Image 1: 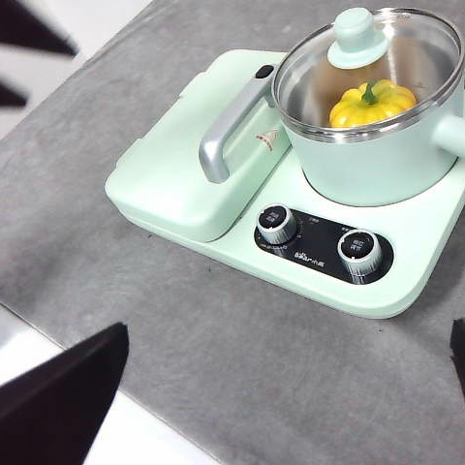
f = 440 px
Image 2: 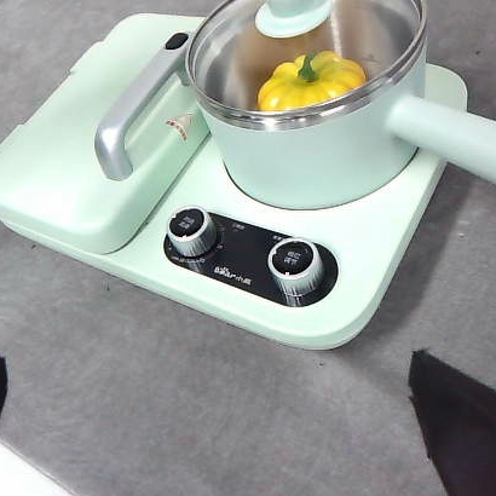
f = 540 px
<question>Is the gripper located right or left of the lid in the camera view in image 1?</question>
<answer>left</answer>
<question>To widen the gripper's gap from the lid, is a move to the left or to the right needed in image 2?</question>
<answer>left</answer>
